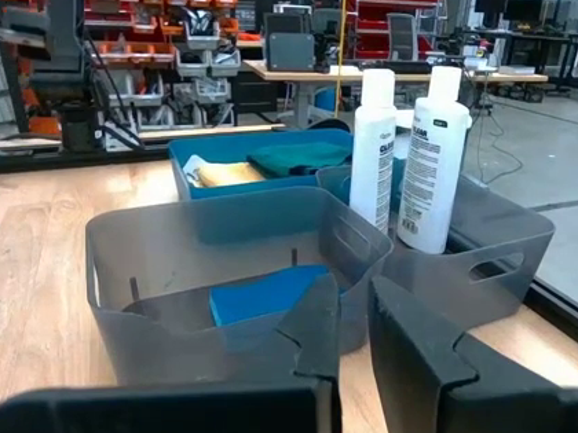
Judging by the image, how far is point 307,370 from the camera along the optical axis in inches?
2.43

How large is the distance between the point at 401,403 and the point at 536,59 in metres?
5.956

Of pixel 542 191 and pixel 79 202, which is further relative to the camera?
pixel 542 191

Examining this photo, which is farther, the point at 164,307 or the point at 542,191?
the point at 542,191

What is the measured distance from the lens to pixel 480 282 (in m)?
0.329

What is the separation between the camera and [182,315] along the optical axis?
0.366 metres

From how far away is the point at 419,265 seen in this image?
1.014ft

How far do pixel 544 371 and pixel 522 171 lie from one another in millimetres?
3412

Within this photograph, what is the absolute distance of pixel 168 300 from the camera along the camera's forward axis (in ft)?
1.258

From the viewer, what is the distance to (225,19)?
2.293m

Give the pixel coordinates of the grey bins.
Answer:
(234,278)

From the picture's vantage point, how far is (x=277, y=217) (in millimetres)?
402

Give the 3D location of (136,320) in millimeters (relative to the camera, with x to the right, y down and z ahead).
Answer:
(-81, 56, 242)

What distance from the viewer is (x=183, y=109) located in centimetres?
238.7

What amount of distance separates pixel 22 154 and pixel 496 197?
65.9 cm

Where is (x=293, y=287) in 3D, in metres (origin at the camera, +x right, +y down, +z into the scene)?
(0.005, 0.058, 0.363)

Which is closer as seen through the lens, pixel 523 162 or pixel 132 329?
pixel 132 329

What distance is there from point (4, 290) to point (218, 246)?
0.611ft
